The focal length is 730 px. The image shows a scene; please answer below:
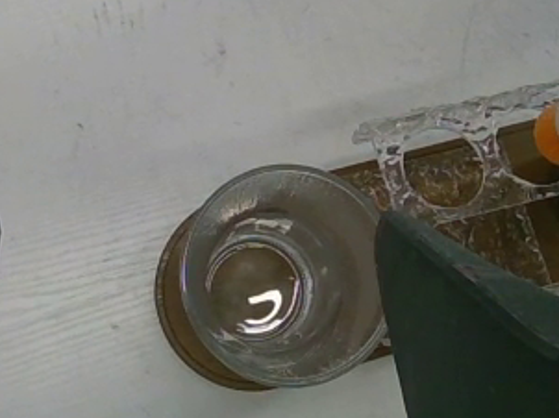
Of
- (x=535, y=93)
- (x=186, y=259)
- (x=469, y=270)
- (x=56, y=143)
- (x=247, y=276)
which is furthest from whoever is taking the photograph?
(x=56, y=143)

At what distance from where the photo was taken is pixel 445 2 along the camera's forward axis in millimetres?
464

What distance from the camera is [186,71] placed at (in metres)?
0.426

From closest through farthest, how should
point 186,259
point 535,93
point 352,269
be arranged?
point 186,259
point 352,269
point 535,93

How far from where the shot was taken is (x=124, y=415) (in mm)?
386

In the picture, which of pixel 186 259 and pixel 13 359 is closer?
pixel 186 259

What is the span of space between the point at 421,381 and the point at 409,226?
2.6 centimetres

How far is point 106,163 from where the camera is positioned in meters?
0.408

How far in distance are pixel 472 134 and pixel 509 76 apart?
0.147 m

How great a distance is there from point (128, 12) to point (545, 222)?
26.0 cm

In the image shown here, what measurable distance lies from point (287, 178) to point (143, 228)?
14.3 cm

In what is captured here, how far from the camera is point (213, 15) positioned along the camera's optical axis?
1.431ft

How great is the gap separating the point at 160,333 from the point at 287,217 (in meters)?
0.119

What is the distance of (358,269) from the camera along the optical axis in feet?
1.001

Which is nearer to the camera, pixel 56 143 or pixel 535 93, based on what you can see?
pixel 535 93

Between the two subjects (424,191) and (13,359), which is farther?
(13,359)

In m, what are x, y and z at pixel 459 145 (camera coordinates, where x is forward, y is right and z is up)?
(0.333, 0.080, 0.029)

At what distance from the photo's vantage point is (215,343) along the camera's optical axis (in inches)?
10.63

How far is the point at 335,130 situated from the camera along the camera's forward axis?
0.435 metres

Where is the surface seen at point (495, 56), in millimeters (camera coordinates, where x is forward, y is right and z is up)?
(462, 134, 96)

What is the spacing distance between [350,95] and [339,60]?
0.076 ft

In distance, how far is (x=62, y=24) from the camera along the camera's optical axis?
41.9 centimetres

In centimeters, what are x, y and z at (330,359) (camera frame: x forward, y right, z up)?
(28.4, 1.9, -5.6)
